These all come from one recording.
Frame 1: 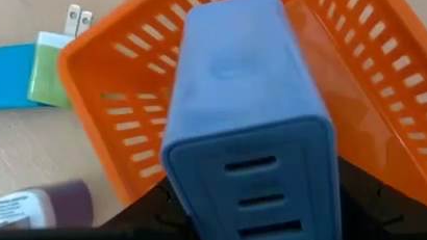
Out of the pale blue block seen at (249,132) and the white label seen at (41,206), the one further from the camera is the white label.
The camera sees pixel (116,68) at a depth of 14 cm.
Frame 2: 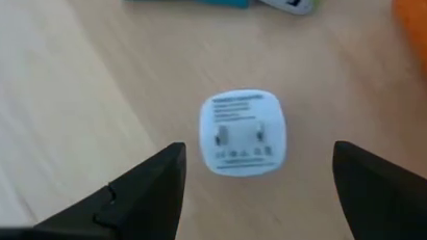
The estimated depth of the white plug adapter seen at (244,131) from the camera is 12 cm.
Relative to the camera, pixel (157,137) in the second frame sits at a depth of 16 cm.
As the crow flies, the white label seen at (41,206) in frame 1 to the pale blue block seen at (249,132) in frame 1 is 14 cm.
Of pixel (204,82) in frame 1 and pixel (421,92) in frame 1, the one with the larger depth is pixel (421,92) in frame 1.
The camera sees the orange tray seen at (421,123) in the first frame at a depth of 12 cm.
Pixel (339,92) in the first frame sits 15 cm from the camera.
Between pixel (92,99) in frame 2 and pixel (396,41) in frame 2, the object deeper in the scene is pixel (92,99) in frame 2.
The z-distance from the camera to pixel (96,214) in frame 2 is 6 cm.
